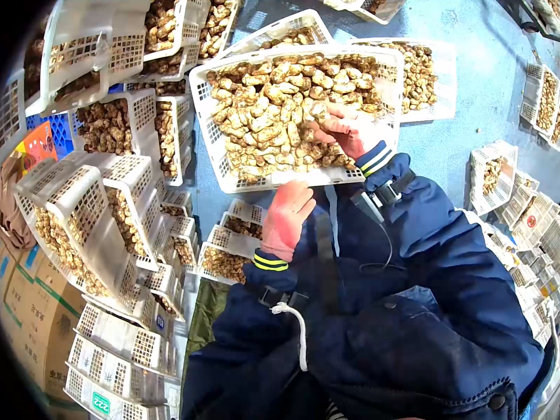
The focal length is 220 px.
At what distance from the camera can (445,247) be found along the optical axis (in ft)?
0.838

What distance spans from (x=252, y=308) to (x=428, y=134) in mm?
1104

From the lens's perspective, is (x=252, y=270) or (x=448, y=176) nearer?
(x=252, y=270)

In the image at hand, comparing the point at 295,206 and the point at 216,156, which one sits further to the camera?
the point at 216,156

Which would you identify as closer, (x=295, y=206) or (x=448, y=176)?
(x=295, y=206)

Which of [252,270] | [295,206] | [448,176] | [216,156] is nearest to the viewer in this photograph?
[252,270]

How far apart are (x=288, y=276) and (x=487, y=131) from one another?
1.362 m

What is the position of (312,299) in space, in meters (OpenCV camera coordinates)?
(0.056, 0.162, 0.361)

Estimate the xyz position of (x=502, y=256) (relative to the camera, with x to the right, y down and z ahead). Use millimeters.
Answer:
(1245, 272, 701)

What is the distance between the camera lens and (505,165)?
0.777m

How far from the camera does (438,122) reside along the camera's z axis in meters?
0.803

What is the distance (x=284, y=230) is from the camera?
1.254ft

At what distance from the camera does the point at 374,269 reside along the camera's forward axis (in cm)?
39.5

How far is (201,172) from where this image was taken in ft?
3.585

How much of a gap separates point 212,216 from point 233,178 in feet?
2.372

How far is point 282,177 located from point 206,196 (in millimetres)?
736

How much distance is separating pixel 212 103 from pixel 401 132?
0.875 meters

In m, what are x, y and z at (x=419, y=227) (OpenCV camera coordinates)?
(0.222, 0.029, 0.292)

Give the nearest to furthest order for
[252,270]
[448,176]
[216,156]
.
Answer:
[252,270], [216,156], [448,176]

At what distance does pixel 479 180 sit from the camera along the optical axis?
0.892 m

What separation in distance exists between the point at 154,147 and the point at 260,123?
429 millimetres

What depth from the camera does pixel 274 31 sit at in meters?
0.431

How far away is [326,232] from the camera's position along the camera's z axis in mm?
483
